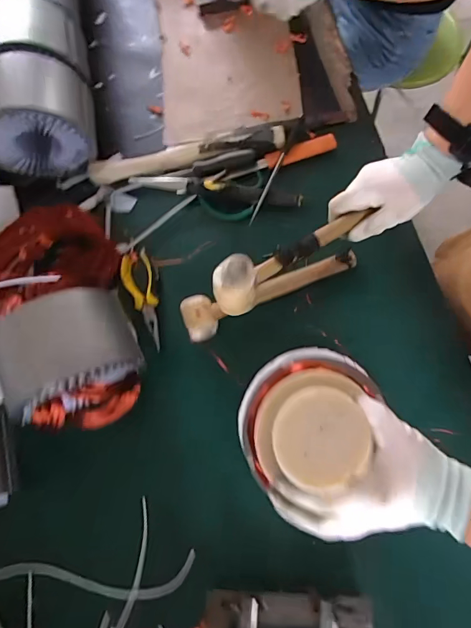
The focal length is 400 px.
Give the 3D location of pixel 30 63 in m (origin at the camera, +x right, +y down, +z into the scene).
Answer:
(-0.297, -0.376, 0.625)

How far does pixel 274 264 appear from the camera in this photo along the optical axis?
43.4cm

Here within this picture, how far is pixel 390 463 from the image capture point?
333 mm

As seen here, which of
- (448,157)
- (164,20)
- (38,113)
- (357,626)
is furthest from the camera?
(164,20)

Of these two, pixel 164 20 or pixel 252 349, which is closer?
pixel 252 349

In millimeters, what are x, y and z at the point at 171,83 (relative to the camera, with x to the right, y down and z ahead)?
(-116, -445, 769)

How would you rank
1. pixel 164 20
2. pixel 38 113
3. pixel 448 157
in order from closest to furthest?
pixel 448 157
pixel 38 113
pixel 164 20

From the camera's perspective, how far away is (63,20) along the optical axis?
682 millimetres

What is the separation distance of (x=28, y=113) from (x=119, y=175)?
147mm

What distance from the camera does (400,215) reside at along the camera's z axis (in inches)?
16.90

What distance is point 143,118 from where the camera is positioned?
767 millimetres

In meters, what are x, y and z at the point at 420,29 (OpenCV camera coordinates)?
(0.473, -0.724, 0.927)

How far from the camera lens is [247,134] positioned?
651 millimetres

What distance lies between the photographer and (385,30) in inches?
37.28

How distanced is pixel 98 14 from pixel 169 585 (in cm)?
103.4

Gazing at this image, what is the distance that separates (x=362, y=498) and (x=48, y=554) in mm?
463

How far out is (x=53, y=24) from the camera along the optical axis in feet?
2.17

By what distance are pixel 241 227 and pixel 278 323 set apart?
166 millimetres

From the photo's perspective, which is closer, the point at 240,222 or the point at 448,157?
the point at 448,157

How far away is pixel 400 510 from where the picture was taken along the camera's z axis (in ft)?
1.11

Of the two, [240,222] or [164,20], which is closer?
[240,222]

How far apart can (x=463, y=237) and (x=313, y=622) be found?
62.3 cm

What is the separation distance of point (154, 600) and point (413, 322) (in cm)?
50.8
